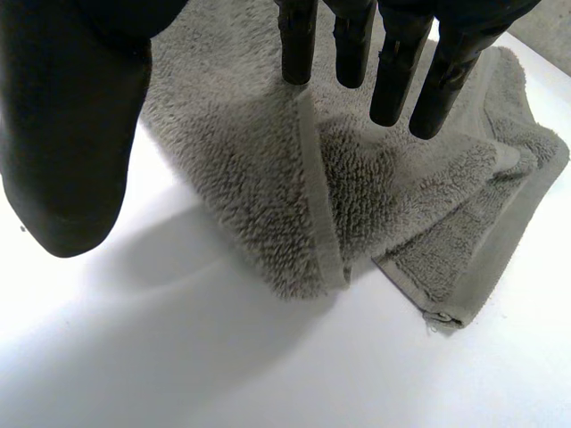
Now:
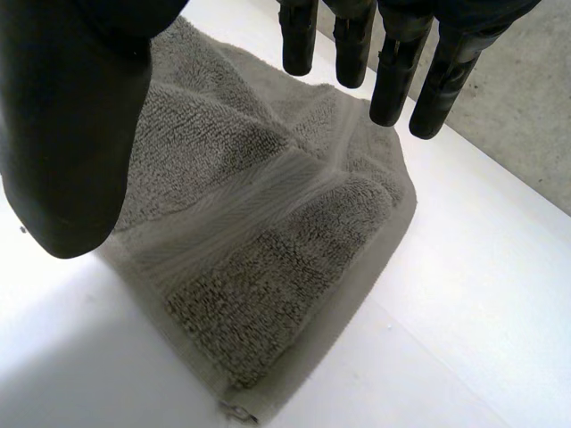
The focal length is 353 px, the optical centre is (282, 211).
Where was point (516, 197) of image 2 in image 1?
out of view
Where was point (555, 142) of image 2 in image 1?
out of view
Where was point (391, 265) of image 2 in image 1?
[531, 225]
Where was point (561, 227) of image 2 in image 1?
out of view
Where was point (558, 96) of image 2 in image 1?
out of view
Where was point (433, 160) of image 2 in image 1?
[570, 126]
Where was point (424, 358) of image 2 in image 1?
[568, 315]
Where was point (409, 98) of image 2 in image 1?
[539, 56]
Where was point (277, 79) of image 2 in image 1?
hidden
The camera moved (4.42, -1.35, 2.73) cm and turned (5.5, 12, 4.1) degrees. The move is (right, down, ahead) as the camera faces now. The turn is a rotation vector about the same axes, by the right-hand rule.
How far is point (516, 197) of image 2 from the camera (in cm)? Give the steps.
Same point in image 1: out of view, so can't triangulate
Depth by eye ≈ 51.3 cm
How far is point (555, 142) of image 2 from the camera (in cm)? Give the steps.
Same point in image 1: out of view, so can't triangulate
Depth by eye ≈ 57.3 cm
